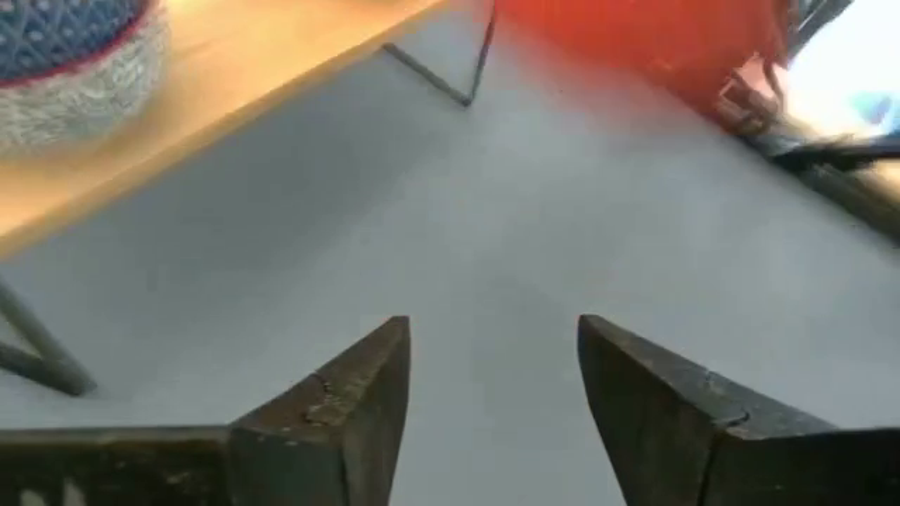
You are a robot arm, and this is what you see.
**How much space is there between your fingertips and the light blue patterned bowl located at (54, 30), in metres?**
0.183

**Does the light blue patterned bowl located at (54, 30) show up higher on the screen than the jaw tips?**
yes

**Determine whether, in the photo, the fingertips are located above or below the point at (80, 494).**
above

